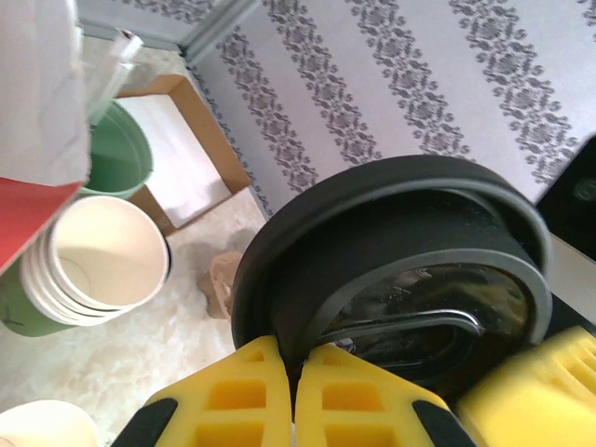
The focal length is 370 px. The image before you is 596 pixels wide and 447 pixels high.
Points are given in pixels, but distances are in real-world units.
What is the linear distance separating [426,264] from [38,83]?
8.94 inches

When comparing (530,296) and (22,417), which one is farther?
(22,417)

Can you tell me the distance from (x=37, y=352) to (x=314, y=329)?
0.369m

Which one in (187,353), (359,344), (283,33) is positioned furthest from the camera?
(283,33)

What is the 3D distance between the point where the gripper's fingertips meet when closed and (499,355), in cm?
5.3

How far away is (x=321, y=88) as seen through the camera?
0.690 m

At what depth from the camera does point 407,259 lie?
71 mm

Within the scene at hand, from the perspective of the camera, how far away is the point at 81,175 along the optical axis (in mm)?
148

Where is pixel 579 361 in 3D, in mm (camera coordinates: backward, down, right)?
(-92, 34, 73)

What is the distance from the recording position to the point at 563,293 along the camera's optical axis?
0.144 m

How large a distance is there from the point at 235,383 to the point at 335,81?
68.0 centimetres

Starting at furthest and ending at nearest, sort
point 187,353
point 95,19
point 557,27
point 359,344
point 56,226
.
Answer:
point 95,19, point 557,27, point 187,353, point 56,226, point 359,344

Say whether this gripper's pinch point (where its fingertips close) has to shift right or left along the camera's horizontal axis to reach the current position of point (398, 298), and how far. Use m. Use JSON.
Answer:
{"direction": "right", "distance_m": 0.024}

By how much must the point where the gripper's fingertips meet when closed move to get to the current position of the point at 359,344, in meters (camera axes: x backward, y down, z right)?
(-0.005, -0.002, 0.018)

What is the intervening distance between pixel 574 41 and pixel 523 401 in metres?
0.637

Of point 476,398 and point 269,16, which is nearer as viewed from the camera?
point 476,398

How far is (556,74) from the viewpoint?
1.750ft

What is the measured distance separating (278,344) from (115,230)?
255 millimetres

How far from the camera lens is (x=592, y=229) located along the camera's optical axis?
0.444ft

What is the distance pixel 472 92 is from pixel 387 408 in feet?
2.102

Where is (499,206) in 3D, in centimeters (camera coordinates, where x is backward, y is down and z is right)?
(-8.5, -0.5, 4.9)

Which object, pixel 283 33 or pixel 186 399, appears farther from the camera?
pixel 283 33

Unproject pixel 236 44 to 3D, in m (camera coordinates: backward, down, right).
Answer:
(-0.740, -0.371, -0.113)

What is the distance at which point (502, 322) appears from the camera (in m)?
0.091

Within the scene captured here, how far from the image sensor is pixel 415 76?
616 millimetres

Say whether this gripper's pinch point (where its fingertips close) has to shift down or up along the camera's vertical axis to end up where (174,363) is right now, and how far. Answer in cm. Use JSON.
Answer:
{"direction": "down", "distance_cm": 13.3}

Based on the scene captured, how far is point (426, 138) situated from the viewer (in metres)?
0.635
